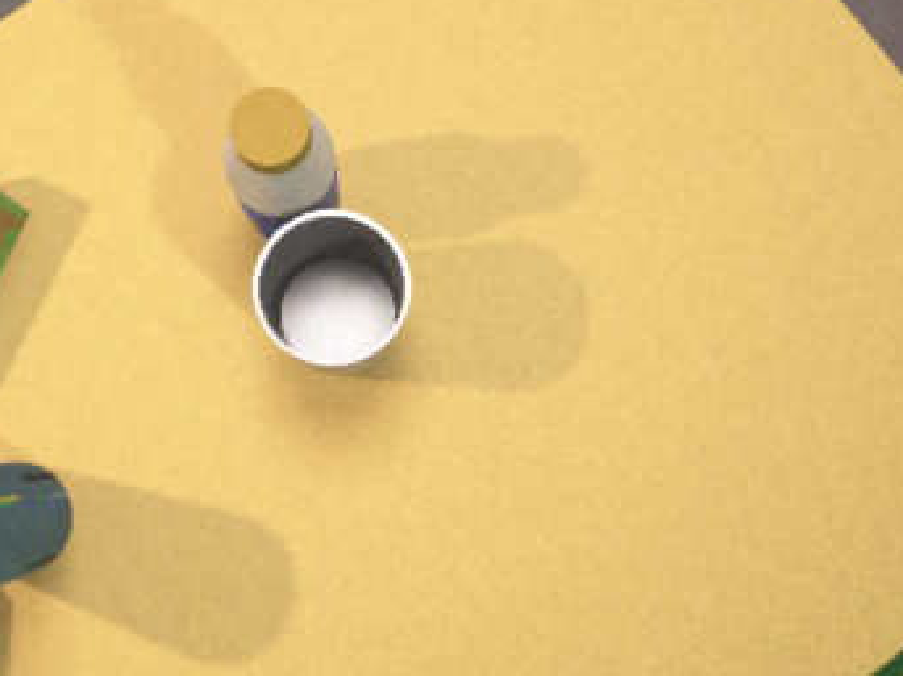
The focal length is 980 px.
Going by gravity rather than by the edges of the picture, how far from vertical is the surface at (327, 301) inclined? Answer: 90°
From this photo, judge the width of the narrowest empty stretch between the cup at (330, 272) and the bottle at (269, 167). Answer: 5mm
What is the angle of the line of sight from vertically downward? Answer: 8°
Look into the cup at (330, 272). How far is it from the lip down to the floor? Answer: 82mm
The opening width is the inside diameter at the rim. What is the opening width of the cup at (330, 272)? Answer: 59mm
